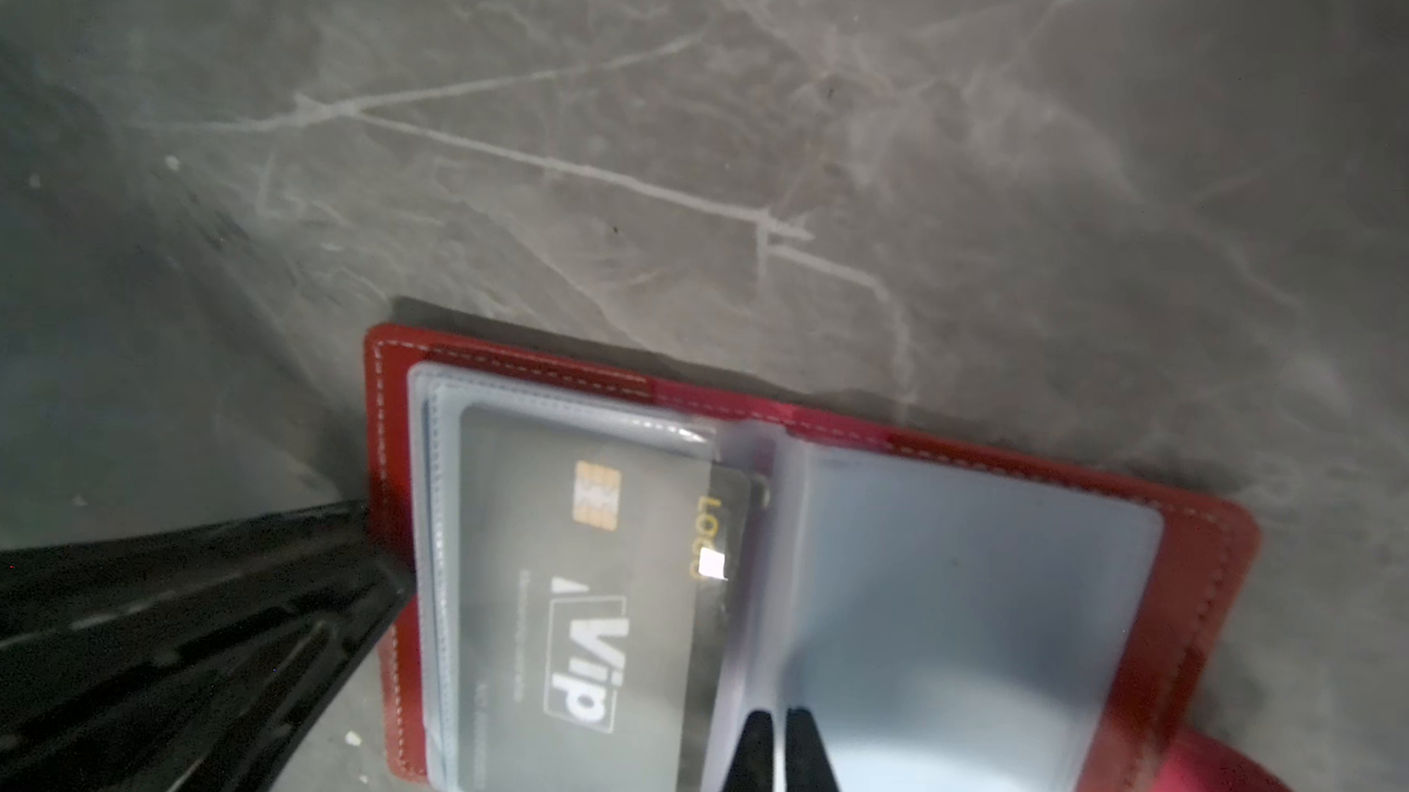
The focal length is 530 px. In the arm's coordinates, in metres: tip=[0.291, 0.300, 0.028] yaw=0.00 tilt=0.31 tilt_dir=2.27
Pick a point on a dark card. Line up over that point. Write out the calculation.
Dark card: pixel (588, 624)
Spot straight below the gripper: (775, 704)
Error right in the picture ~ -0.038 m
Error up in the picture ~ 0.013 m
Picture right, in the arm's axes = (cos(yaw), sin(yaw)) = (cos(0.00), sin(0.00)) = (1.000, 0.000)
Picture up, in the arm's axes = (-sin(yaw), cos(yaw)) = (0.000, 1.000)
Move = error right * picture right + error up * picture up = -0.038 * (1.000, 0.000) + 0.013 * (0.000, 1.000) = (-0.038, 0.013) m
Goal = tip + move = (0.291, 0.300) + (-0.038, 0.013) = (0.253, 0.313) m
Length of the move = sqrt((-0.038)**2 + 0.013**2) = 0.040 m
Already lined up (within 0.02 m)? 0.040 >= 0.02, so no
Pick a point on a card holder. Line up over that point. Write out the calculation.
Card holder: pixel (1205, 598)
Spot straight below the gripper: (775, 704)
Error right in the picture ~ 0.072 m
Error up in the picture ~ 0.027 m
Picture right, in the arm's axes = (cos(yaw), sin(yaw)) = (cos(0.00), sin(0.00)) = (1.000, 0.000)
Picture up, in the arm's axes = (-sin(yaw), cos(yaw)) = (0.000, 1.000)
Move = error right * picture right + error up * picture up = 0.072 * (1.000, 0.000) + 0.027 * (0.000, 1.000) = (0.072, 0.027) m
Goal = tip + move = (0.291, 0.300) + (0.072, 0.027) = (0.363, 0.327) m
Length of the move = sqrt(0.072**2 + 0.027**2) = 0.077 m
Already lined up (within 0.02 m)? 0.077 >= 0.02, so no
